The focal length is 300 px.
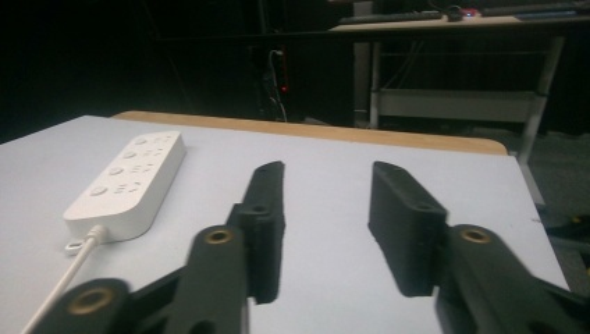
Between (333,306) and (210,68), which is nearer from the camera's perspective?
(333,306)

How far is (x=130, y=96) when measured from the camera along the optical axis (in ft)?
4.570

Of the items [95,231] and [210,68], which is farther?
[210,68]

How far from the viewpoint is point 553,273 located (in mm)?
216

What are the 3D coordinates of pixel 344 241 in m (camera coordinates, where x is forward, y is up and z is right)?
(0.261, -0.065, 0.043)

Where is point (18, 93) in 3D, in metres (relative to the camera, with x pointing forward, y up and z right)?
(0.936, 0.227, -0.859)

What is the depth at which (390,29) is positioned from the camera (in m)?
1.051

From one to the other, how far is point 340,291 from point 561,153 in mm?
2217

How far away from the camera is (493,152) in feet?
1.368

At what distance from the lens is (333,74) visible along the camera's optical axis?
197.2 centimetres

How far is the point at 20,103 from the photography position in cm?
94.0

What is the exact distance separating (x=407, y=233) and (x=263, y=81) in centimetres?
202.6

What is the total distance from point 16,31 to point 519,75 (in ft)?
7.643

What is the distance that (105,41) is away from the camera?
4.116ft

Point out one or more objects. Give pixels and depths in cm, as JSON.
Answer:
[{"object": "power strip", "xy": [128, 184], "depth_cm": 31.7}]

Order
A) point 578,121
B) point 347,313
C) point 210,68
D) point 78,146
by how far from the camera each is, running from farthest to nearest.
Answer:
point 578,121 > point 210,68 > point 78,146 > point 347,313

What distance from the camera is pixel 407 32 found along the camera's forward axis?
1.042 meters

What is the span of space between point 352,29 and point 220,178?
95.6 cm
